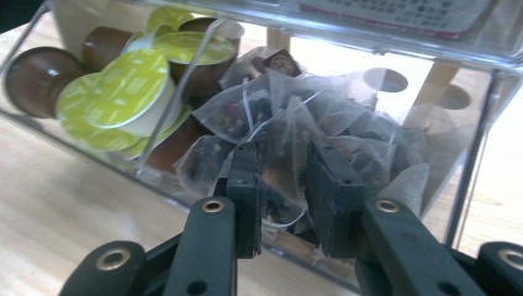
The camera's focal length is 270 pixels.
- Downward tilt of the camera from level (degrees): 48
